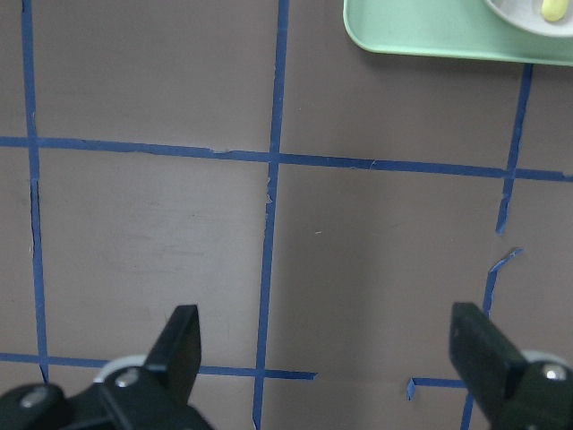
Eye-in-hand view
The distance between the camera and the spot at (x=521, y=246) comes out to 0.43 m.
The camera is separated from the spot at (x=223, y=235) by 0.43 m.
The estimated depth of the spot at (x=221, y=39) from the camera is 0.39 m.
distance from the spot at (x=469, y=67) to the spot at (x=223, y=235) is roughly 0.29 m
The depth of the spot at (x=469, y=67) is 0.40 m.
